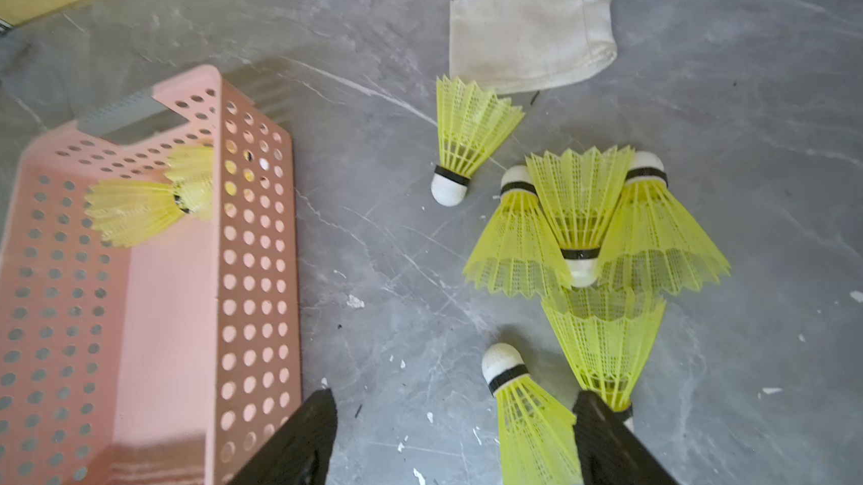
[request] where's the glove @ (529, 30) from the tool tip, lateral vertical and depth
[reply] Right 0.064 meters, up 0.089 meters, forward 0.246 meters
